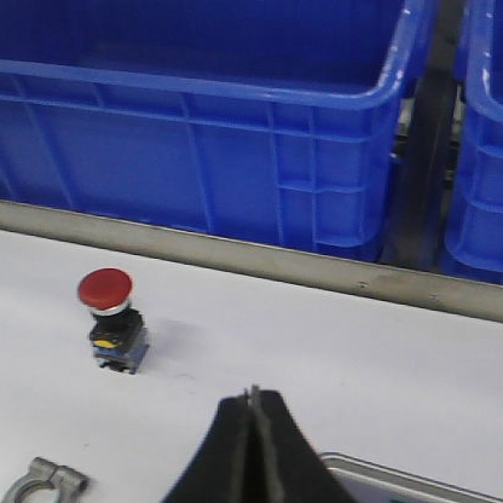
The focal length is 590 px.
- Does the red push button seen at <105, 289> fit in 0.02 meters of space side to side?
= no
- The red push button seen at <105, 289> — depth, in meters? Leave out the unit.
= 0.413
